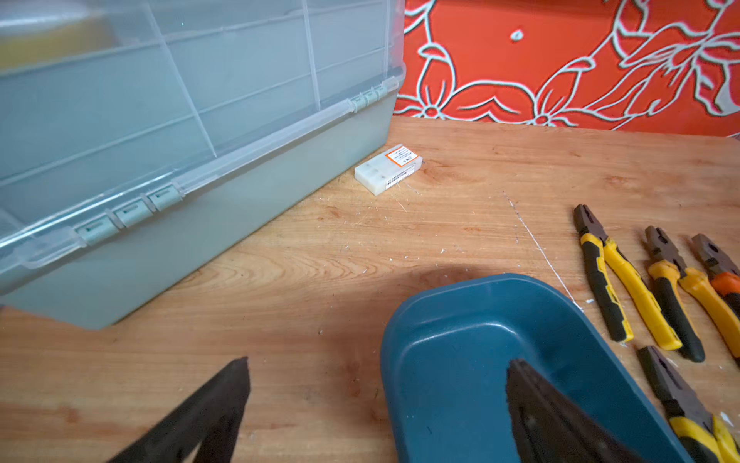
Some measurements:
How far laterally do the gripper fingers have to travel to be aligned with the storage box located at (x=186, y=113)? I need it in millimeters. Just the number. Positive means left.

+120

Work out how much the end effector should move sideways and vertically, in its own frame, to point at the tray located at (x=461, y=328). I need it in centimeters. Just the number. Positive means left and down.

[-8.5, +10.9]

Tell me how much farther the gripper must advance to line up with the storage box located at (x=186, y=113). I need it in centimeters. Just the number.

11.6

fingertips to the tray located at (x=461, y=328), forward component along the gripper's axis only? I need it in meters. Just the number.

0.118

